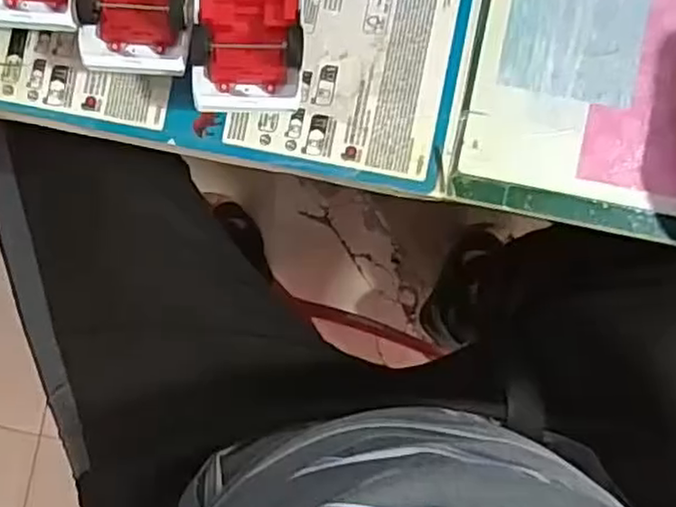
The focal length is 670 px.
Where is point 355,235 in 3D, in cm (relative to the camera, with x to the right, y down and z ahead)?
(2.5, -3.1, 108.8)

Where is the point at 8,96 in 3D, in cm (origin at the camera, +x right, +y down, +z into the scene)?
(-17.7, -8.5, 33.6)

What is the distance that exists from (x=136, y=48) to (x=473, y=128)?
18.0 cm

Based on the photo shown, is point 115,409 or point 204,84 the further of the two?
point 115,409

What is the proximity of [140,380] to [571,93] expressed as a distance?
12.57 inches

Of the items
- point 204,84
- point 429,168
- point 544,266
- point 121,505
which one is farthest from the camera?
point 544,266

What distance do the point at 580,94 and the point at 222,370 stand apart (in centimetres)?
29.4

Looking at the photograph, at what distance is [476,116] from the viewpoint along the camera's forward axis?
1.191ft

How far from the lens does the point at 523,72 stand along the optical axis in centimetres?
36.4

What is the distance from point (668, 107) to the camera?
1.209ft

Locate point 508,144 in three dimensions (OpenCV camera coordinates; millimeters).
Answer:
(87, -58, 366)

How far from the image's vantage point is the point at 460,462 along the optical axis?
352mm

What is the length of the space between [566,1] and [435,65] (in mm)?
74

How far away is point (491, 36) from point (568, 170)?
81mm

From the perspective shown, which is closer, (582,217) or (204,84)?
(204,84)

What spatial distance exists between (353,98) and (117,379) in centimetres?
24.8

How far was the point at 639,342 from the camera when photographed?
1.731ft

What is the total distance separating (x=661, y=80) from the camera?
0.369m

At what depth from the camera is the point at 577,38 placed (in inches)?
14.36

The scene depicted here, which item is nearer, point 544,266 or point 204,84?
point 204,84

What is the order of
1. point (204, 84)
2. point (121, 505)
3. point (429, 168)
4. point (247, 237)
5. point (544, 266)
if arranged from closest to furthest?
1. point (204, 84)
2. point (429, 168)
3. point (121, 505)
4. point (544, 266)
5. point (247, 237)

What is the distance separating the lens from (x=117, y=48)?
32.5cm

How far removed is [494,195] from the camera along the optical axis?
36.6 cm
